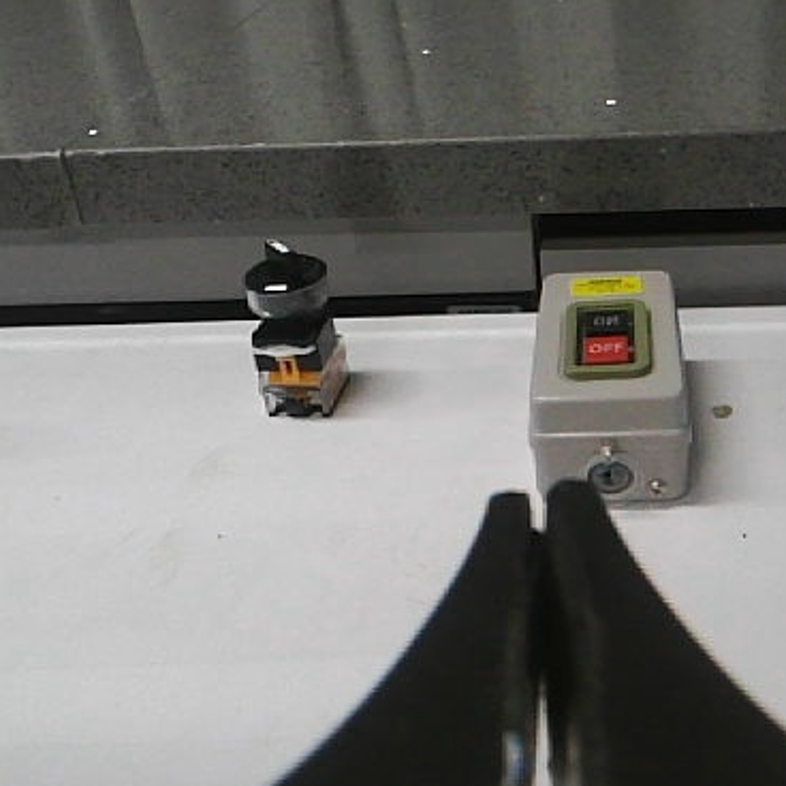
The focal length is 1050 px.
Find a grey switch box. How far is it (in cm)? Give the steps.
Pixel: (607, 391)
Edge pixels: (530, 387), (686, 387)
Apparent span = 686 - 530 = 156 px
True span ≈ 5.6 cm
Depth = focal length · true span / apparent span = 1050 · 5.6 / 156 = 37.7 cm
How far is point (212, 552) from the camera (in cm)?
39.0
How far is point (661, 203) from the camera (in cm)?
49.3
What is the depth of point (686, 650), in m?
0.08
